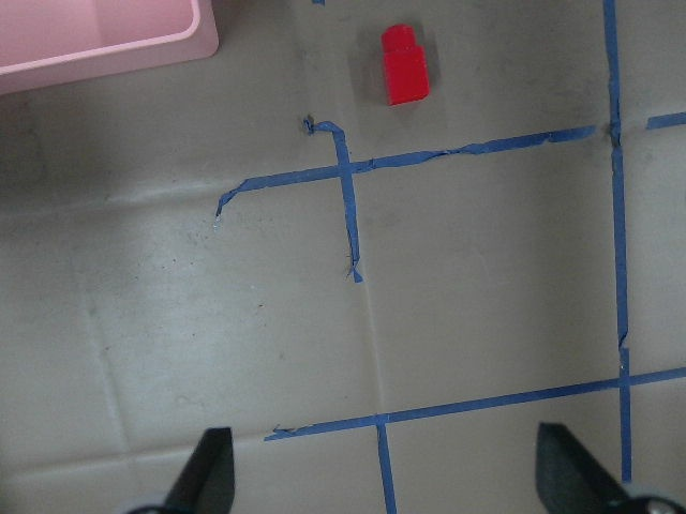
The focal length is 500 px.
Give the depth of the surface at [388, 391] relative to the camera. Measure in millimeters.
479 mm
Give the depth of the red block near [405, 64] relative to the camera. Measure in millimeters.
389 mm
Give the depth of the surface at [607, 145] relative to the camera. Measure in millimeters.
436 mm
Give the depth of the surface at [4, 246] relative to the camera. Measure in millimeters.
439 mm
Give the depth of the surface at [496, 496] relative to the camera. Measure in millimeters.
508 mm
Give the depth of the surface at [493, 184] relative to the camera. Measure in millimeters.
441 mm
